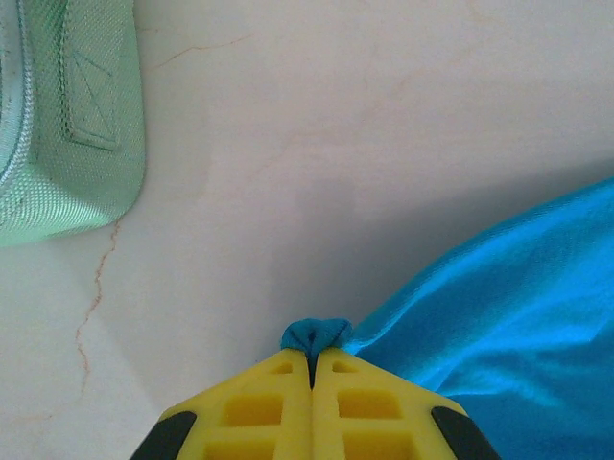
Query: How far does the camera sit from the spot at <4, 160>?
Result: About 10.0 cm
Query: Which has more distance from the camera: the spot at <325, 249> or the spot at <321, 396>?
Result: The spot at <325, 249>
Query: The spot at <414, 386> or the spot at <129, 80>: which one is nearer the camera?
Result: The spot at <414, 386>
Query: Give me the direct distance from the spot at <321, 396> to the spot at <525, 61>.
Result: About 18.1 cm
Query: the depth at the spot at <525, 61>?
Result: About 17.4 cm
